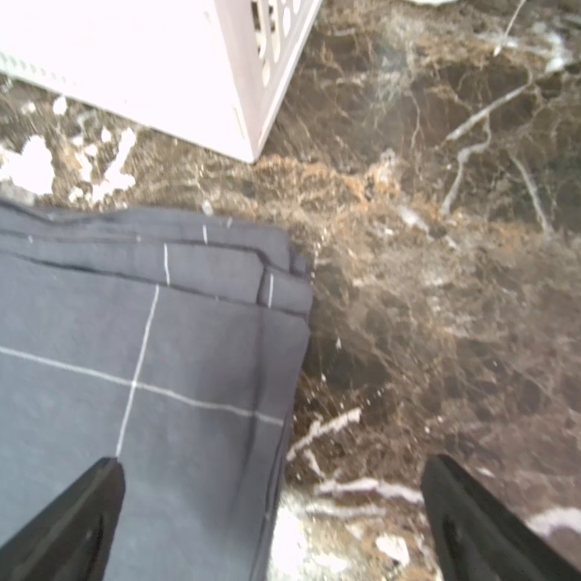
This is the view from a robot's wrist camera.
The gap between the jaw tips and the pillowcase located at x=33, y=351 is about 0.13 metres.
